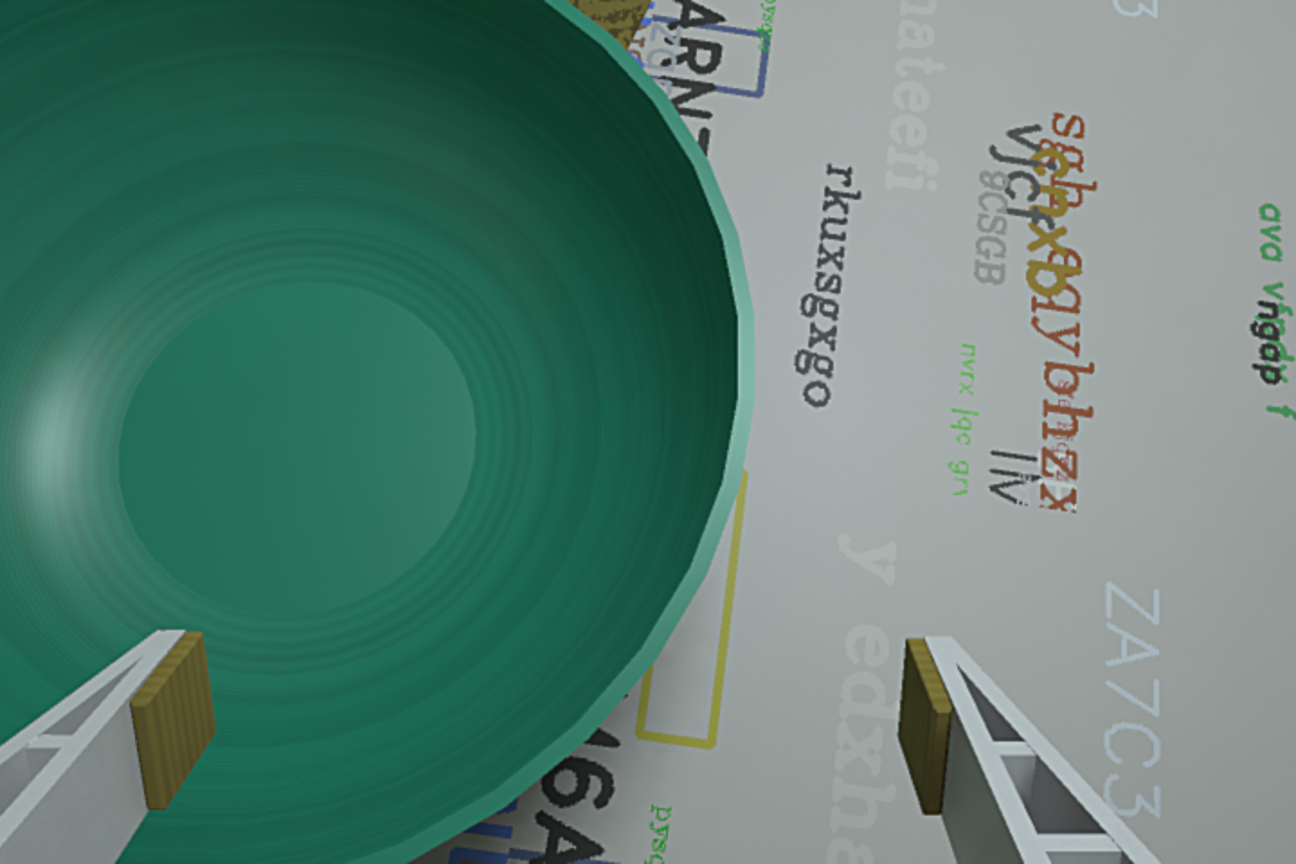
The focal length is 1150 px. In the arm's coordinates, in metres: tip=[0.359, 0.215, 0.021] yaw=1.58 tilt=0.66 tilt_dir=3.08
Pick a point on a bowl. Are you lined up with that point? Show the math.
Bowl: at (310, 395)
Where the gripper would land if lowered vertically: (567, 720)
Gap right in the image ≈ -0.060 m
Gap up in the image ≈ 0.074 m
Image right, in the arm's axes = (cos(yaw), sin(yaw)) = (cos(1.58), sin(1.58)) = (-0.009, 1.000)
Image up, in the arm's axes = (-sin(yaw), cos(yaw)) = (-1.000, -0.009)
Move = gap right × image right + gap up × image up = -0.060 × (-0.009, 1.000) + 0.074 × (-1.000, -0.009) = (-0.073, -0.061) m
Target = tip + move = (0.359, 0.215) + (-0.073, -0.061) = (0.286, 0.154) m
Distance to move = √((-0.073)² + (-0.061)²) = 0.095 m
Lined up (within 0.02 m)? 0.095 ≥ 0.02, so no
